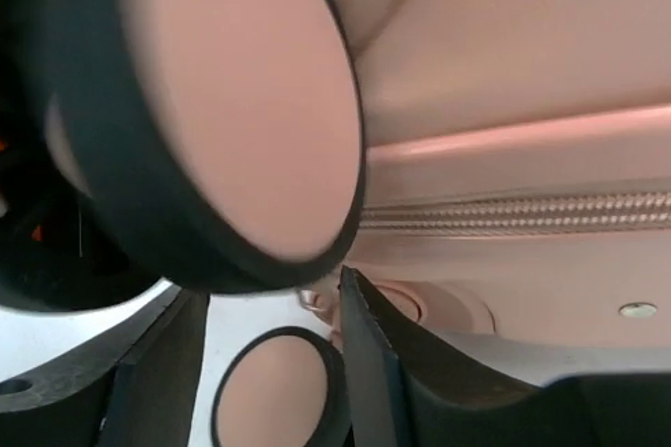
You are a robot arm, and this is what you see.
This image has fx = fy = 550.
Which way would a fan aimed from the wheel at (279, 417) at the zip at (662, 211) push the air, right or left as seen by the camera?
Right

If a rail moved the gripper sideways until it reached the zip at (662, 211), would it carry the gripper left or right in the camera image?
Right

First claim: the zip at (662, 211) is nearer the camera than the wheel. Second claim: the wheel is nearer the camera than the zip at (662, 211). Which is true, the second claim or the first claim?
The first claim

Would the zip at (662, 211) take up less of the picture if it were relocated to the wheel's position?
Yes

